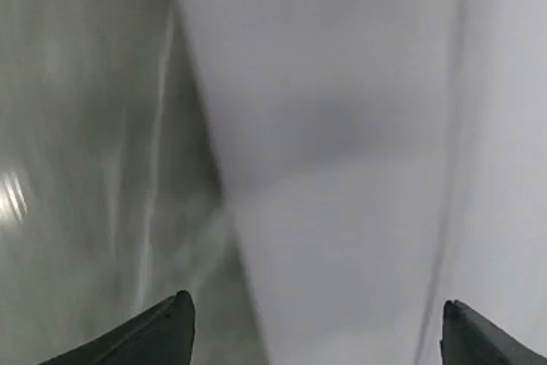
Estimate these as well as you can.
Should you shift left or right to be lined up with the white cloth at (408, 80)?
right

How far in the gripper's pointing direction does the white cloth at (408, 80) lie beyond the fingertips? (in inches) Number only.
4.6

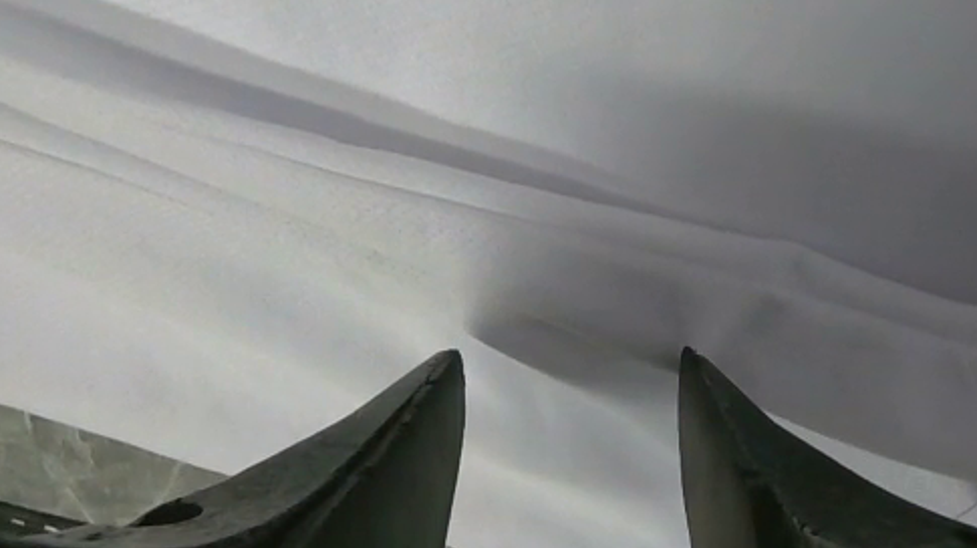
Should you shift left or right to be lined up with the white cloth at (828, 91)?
right

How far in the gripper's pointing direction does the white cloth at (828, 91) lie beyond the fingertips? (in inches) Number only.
0.8

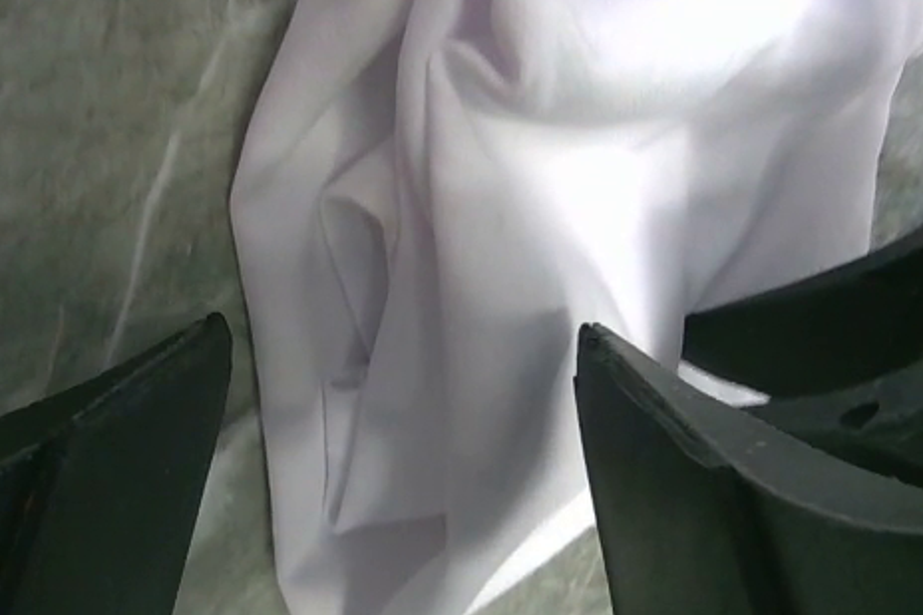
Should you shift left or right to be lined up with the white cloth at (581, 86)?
right

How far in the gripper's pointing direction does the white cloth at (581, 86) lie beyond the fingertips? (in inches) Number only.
1.1

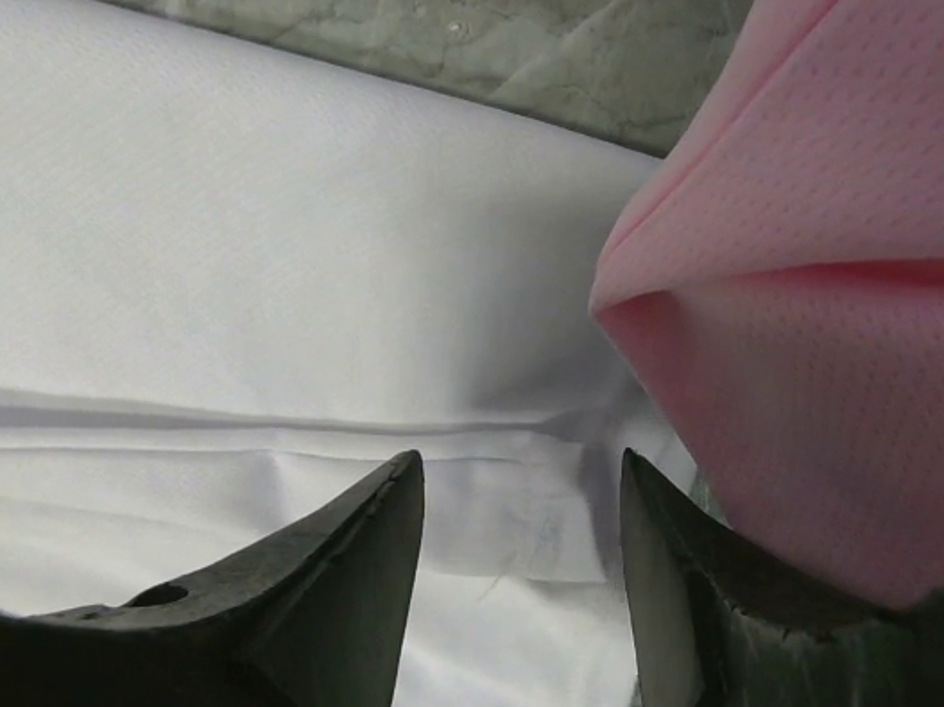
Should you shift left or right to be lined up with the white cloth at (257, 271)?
left

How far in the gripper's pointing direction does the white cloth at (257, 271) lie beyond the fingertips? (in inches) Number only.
1.3

